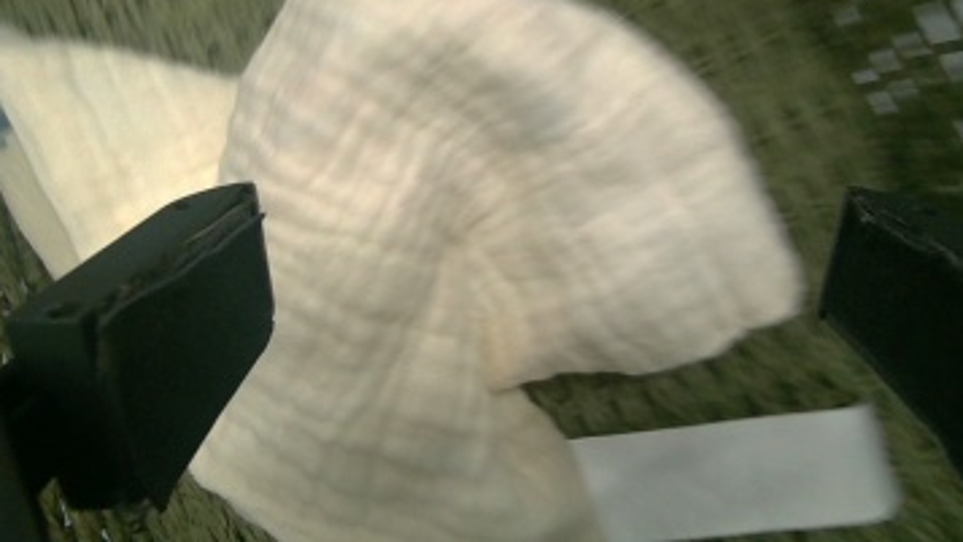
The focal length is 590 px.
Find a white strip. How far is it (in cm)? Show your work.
Location: (770, 473)
Edges: (595, 496), (889, 461)
Size in pixels = sqrt((889 - 595)^2 + (496 - 461)^2) = 296 px
Real size ≈ 8.4 cm
Distance = focal length * real size / size in pixels = 590 * 8.4 / 296 = 16.7 cm
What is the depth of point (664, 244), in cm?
15.8
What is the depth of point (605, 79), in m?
0.157
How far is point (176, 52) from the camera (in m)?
0.189
